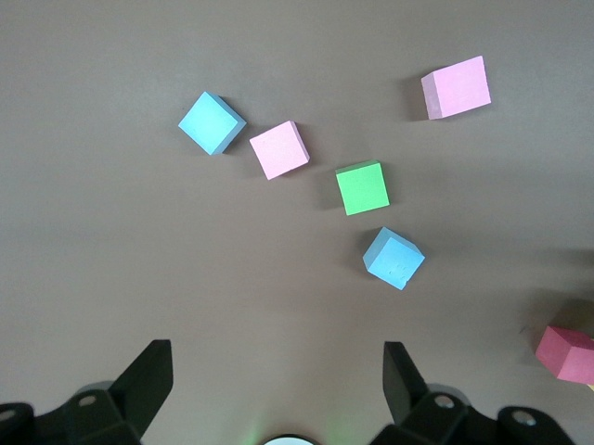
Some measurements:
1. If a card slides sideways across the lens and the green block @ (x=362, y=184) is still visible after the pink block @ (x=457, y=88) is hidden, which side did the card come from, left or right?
right
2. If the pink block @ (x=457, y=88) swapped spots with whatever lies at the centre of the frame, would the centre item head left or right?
right
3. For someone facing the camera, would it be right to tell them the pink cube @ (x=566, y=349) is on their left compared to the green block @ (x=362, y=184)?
yes
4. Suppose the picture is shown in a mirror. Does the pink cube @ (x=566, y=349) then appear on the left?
yes
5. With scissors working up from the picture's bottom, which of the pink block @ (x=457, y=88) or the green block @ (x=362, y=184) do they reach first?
the green block
